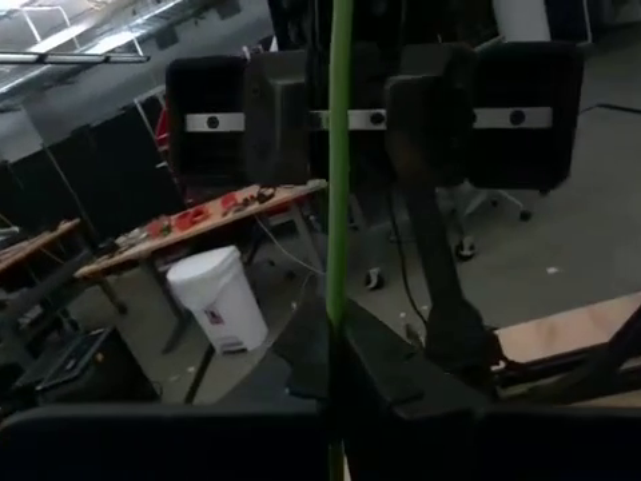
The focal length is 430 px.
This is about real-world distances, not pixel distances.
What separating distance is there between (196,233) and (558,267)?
2.043m

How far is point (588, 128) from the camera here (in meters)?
3.931

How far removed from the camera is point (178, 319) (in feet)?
10.648

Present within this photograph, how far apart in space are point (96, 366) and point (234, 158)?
2248 millimetres

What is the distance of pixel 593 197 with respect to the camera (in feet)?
9.231

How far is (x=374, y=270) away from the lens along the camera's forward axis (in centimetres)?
289.8

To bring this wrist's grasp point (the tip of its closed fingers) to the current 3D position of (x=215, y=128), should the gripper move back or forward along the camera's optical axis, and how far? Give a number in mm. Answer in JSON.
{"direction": "forward", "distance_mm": 104}

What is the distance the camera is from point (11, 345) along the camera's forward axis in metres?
2.919

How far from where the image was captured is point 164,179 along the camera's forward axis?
4.128 m

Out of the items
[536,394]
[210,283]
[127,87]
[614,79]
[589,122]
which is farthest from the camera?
[614,79]

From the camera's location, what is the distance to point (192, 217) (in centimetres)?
289.6

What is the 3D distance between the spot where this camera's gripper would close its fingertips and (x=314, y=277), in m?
3.068

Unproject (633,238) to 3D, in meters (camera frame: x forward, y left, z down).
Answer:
(2.306, -1.614, -0.009)

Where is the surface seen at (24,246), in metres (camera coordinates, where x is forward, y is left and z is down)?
(3.310, 2.368, 0.048)

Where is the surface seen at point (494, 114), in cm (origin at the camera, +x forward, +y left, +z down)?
(19.5, -7.6, -5.6)

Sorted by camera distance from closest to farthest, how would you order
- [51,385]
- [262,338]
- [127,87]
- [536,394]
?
1. [536,394]
2. [51,385]
3. [262,338]
4. [127,87]

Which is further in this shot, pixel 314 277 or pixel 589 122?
pixel 589 122

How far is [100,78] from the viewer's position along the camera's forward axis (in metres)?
4.389

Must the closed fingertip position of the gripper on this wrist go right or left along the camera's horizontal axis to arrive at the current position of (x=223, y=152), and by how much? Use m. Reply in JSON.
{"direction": "left", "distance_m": 0.055}

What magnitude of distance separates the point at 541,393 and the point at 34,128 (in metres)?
5.275

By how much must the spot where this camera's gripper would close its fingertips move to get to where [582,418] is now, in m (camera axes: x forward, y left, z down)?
(-0.073, -0.018, -0.005)

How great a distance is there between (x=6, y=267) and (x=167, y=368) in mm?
1432

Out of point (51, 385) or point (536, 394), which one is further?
point (51, 385)

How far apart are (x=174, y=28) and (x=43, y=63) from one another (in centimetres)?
134.8

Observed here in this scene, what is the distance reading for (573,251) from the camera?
2383 millimetres

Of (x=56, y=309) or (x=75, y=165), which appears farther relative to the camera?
(x=75, y=165)

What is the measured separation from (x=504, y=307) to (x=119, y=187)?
354.3 cm
